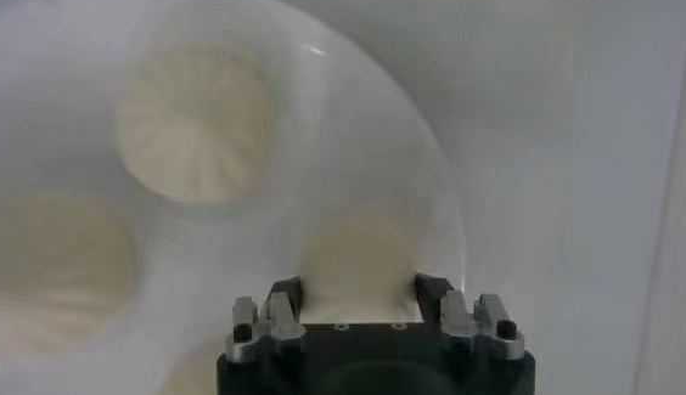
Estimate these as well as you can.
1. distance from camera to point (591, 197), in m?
0.305
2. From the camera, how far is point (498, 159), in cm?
28.1
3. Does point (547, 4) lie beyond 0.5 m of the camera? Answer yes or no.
no
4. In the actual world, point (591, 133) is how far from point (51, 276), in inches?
13.9
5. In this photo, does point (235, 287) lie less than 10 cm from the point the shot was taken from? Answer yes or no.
no
